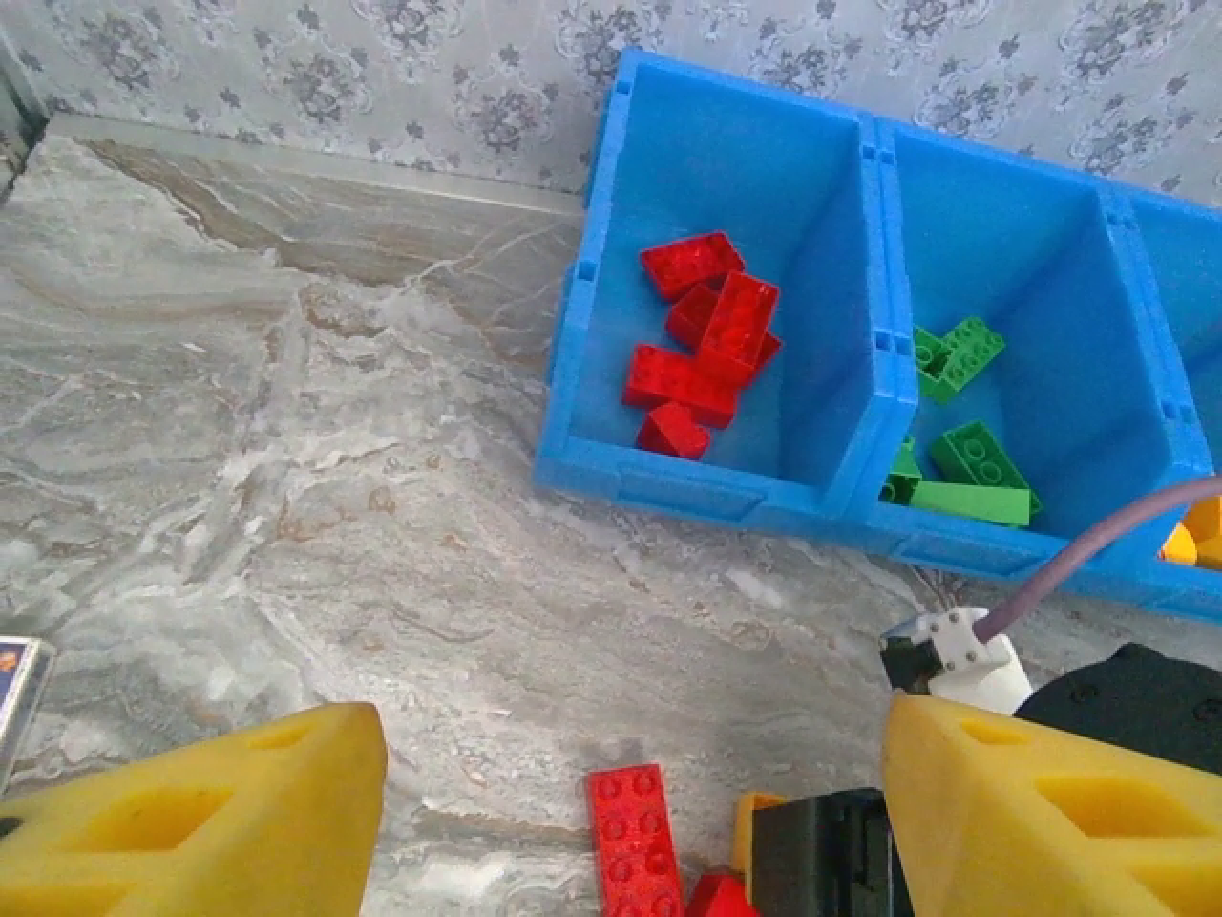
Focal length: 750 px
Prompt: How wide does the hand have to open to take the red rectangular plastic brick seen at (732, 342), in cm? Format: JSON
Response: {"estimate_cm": 3.3}

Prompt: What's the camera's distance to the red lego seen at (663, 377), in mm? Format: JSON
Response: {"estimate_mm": 424}

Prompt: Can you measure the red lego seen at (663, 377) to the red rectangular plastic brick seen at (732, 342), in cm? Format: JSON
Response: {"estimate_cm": 4.3}

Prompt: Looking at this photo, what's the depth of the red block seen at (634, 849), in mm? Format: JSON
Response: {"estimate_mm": 312}

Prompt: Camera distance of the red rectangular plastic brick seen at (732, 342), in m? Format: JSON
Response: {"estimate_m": 0.420}

